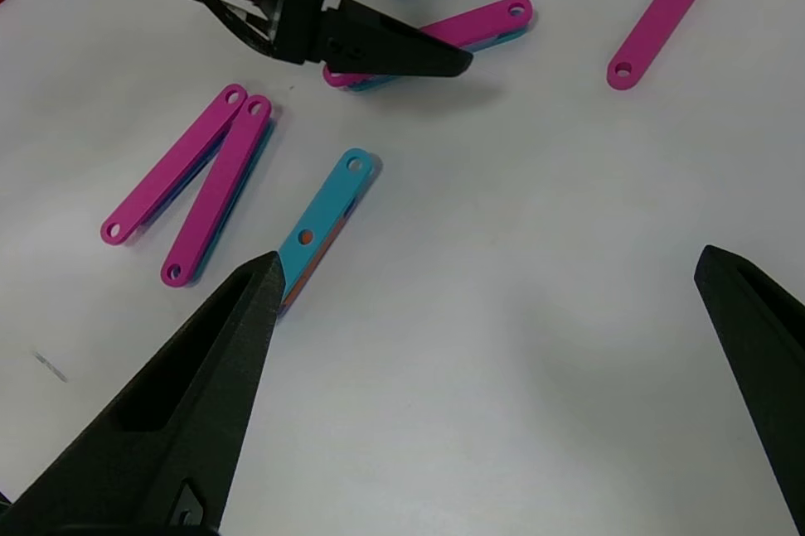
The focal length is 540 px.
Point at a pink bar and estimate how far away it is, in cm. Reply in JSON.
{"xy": [240, 143], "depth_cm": 32.8}
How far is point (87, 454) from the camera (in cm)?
7.4
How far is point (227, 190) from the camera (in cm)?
32.2
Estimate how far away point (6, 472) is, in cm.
32.5
